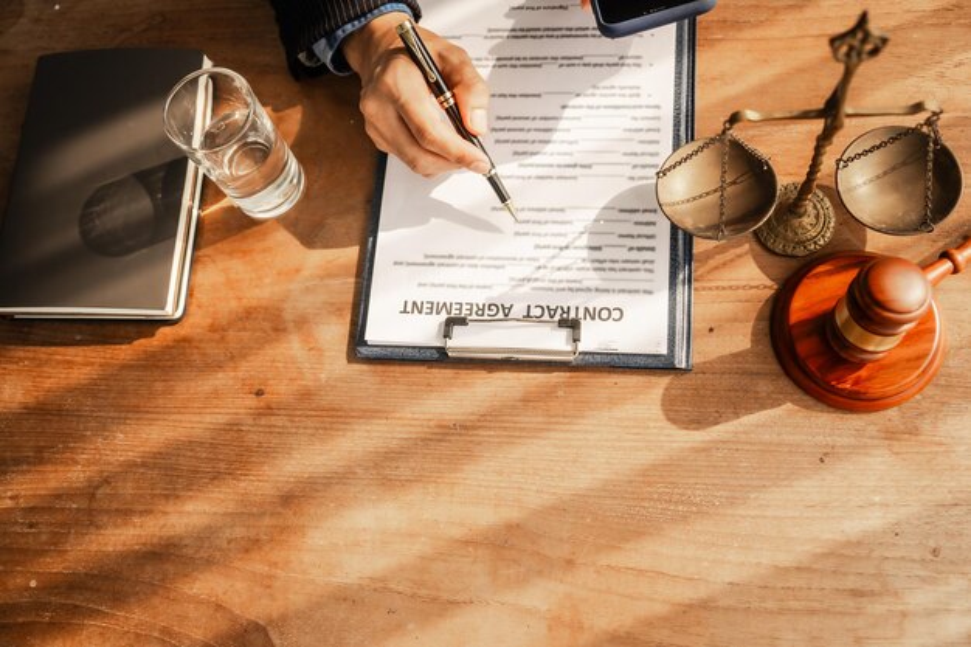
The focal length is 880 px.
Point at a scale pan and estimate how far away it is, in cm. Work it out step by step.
Position in the image: (897, 182)
Edges: (836, 169), (959, 194)
Apparent size = √((959 − 836)² + (194 − 169)²) = 126 px
Actual size ≈ 7.5 cm
Depth = focal length × actual size / apparent size = 880 × 7.5 / 126 = 52.4 cm
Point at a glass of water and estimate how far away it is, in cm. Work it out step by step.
Position in the image: (233, 141)
Edges: (182, 79), (289, 208)
Apparent size = √((289 − 182)² + (208 − 79)²) = 168 px
Actual size ≈ 11.6 cm
Depth = focal length × actual size / apparent size = 880 × 11.6 / 168 = 60.8 cm
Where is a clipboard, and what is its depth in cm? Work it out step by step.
Position in the image: (552, 329)
Edges: (360, 357), (692, 137)
Apparent size = √((692 − 360)² + (357 − 137)²) = 398 px
Actual size ≈ 25.8 cm
Depth = focal length × actual size / apparent size = 880 × 25.8 / 398 = 57.0 cm
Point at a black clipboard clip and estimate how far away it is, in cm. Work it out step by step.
Position in the image: (500, 332)
Edges: (442, 335), (579, 340)
Apparent size = √((579 − 442)² + (340 − 335)²) = 137 px
Actual size ≈ 8.8 cm
Depth = focal length × actual size / apparent size = 880 × 8.8 / 137 = 56.5 cm
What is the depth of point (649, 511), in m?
0.544
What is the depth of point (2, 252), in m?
0.602
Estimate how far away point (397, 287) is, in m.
0.597
